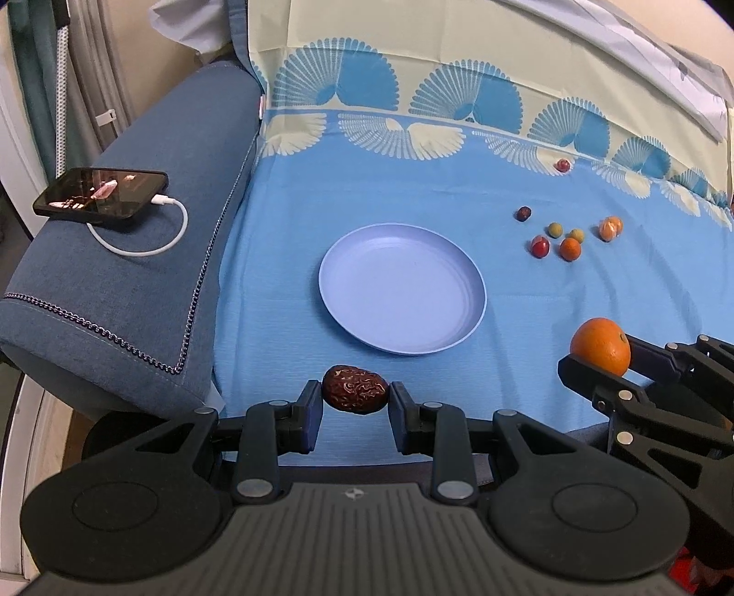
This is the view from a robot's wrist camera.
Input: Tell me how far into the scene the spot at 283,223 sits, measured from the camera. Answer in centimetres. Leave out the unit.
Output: 47.6
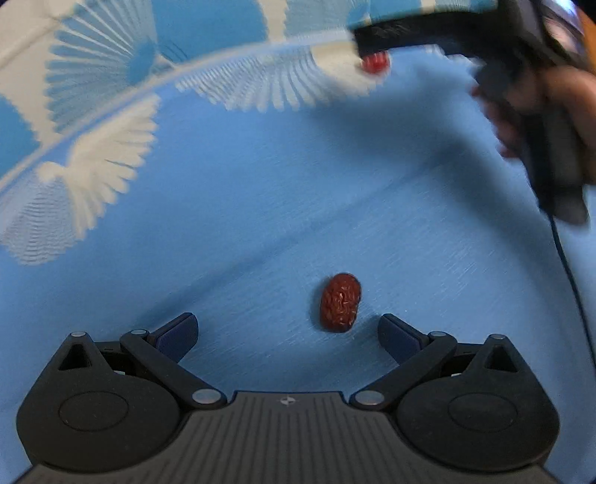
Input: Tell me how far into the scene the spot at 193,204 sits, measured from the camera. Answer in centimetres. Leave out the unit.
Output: 18.5
